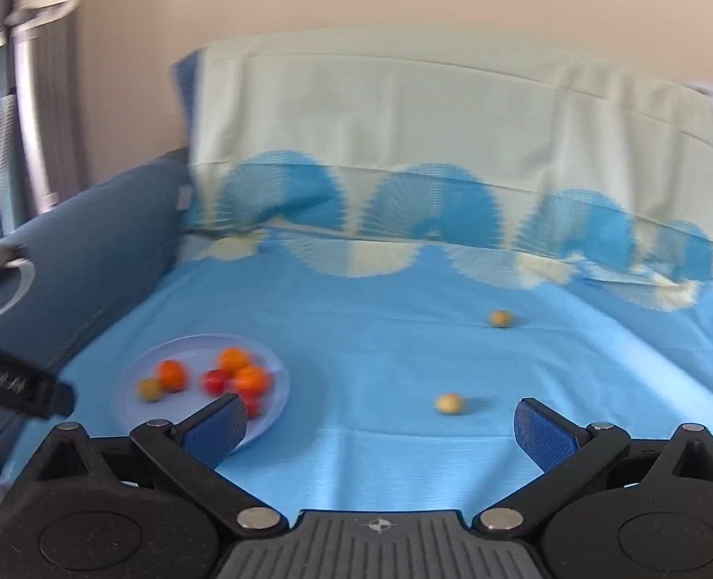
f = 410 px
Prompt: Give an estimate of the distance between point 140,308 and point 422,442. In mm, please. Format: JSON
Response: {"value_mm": 438}

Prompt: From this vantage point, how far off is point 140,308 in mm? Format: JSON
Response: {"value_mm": 553}

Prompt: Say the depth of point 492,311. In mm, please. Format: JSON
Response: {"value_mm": 592}

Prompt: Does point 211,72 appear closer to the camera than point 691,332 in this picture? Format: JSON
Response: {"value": false}

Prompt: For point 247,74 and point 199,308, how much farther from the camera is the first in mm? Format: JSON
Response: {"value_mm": 109}

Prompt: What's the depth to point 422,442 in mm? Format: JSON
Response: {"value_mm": 388}

